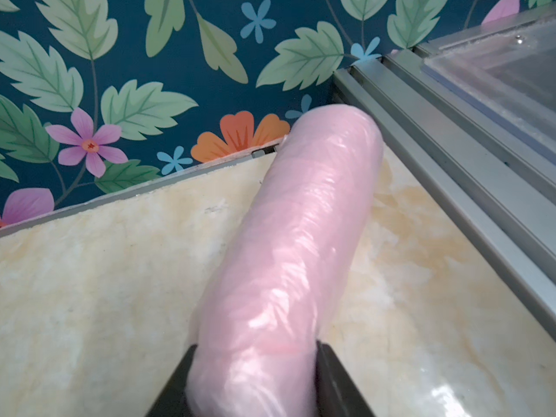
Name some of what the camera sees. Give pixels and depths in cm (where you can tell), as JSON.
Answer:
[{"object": "pink roll", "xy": [293, 225]}, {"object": "tabletop", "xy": [42, 315], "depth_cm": 15.7}]

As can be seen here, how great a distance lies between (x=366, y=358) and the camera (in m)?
0.126

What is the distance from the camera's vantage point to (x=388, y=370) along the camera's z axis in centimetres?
12.2

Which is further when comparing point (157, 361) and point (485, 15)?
point (485, 15)

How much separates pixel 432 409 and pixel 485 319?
44 mm

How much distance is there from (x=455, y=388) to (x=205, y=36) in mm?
253

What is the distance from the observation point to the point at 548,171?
16.8 cm

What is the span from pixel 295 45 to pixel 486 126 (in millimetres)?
155

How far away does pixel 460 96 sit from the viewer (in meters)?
0.220

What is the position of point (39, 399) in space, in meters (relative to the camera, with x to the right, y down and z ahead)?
(-0.109, 0.081, 0.130)

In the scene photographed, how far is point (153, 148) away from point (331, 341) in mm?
231

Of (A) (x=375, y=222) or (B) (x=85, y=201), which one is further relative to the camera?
(B) (x=85, y=201)

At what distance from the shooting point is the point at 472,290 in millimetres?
139

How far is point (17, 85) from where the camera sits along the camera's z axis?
21.0 cm

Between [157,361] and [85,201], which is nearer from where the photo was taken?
[157,361]

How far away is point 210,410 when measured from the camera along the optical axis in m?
0.071

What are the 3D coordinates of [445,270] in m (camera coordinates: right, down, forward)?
(0.081, 0.028, 0.147)

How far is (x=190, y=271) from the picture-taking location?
163mm
